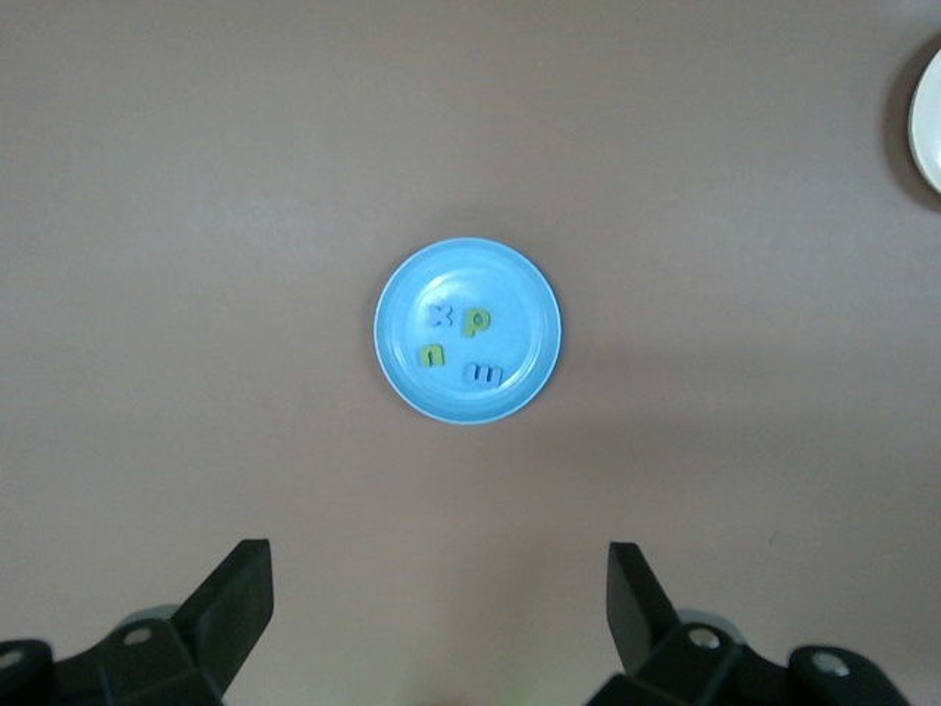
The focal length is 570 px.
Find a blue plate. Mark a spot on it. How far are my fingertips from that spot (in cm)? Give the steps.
Where the fingertips would meet: at (439, 574), depth ≈ 16.4 cm
Blue plate: at (525, 312), depth ≈ 62.8 cm
Ahead = object depth - fingertip depth = 62.8 - 16.4 = 46.4 cm
Right of the fingertips ≈ 6.6 cm
Down from the fingertips ≈ -11.4 cm
Total distance = √(ahead² + right² + down²) = √(46.4² + 6.6² + (-11.4)²) = 48.2 cm
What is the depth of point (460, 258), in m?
0.615
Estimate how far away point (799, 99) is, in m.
0.609
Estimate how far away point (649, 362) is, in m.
0.643
